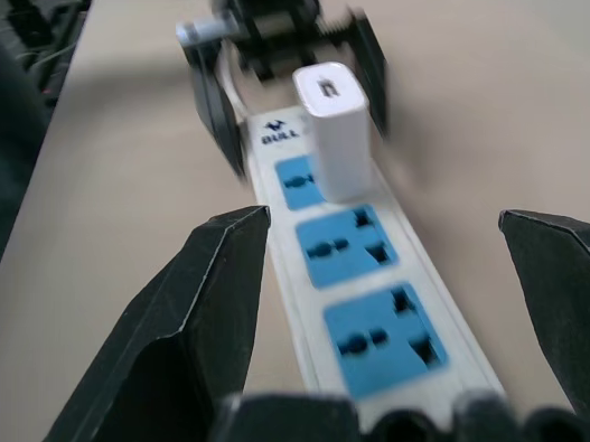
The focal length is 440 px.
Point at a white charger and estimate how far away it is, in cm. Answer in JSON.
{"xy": [334, 100], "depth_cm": 16.8}
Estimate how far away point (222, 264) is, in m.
0.07
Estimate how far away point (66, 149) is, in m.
0.28
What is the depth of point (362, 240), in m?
0.17
